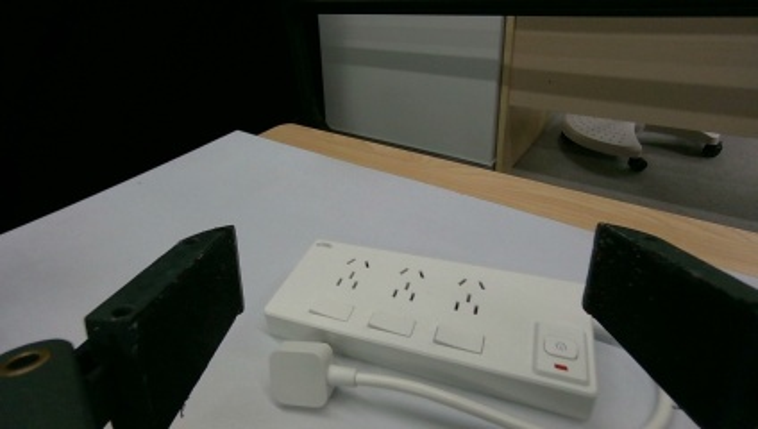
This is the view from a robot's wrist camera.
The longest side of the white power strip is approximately 21.0 cm.
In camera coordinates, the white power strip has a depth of 24.5 cm.
